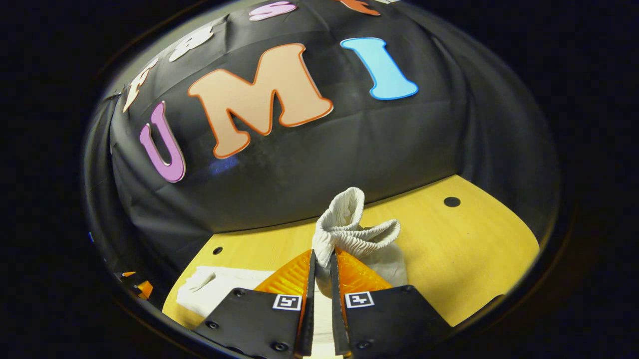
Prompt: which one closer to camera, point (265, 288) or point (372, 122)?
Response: point (265, 288)

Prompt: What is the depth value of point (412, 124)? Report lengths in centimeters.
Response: 34.6 cm

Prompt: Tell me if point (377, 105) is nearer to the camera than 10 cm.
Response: no

